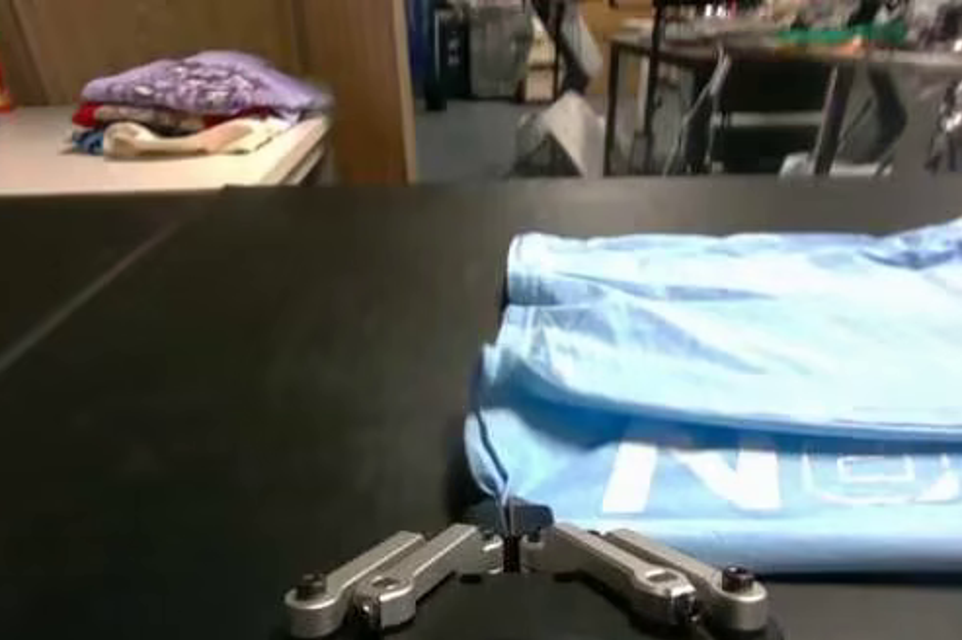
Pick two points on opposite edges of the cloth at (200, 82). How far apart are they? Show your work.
Actual span ≈ 28.9 cm
Edges: (92, 80), (309, 84)
Span in pixels = √((309 - 92)² + (84 - 80)²) = 217 px
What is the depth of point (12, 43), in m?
1.143
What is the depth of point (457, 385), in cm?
30.5
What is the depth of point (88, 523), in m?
0.229
